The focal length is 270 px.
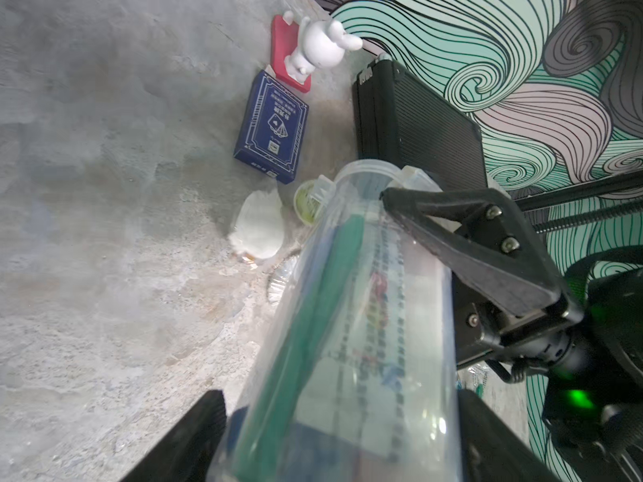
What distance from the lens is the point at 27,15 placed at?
19.5 centimetres

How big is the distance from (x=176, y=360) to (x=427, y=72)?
513mm

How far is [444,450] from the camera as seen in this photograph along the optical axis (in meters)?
0.072

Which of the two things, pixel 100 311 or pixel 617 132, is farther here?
pixel 617 132

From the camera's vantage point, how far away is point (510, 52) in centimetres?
40.3

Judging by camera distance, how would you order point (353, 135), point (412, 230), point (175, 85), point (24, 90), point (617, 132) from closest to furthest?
point (412, 230), point (24, 90), point (175, 85), point (353, 135), point (617, 132)

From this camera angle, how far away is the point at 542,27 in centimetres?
36.7

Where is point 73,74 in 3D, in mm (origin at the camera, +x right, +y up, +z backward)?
(-177, 112, -204)

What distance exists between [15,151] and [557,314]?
31.8cm

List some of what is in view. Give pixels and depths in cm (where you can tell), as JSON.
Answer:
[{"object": "tumbler", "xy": [362, 312]}, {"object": "dark-blue card box", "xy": [274, 125], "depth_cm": 27.6}]

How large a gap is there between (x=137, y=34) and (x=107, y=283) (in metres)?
0.191

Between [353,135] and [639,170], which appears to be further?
[639,170]

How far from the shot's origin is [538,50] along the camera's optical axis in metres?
0.396

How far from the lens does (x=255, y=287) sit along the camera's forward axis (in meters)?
0.259

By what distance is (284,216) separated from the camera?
0.288 metres

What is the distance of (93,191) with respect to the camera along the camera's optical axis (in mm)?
201

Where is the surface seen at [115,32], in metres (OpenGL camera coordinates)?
(-0.161, 0.154, -0.223)

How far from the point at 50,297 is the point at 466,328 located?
9.95 inches
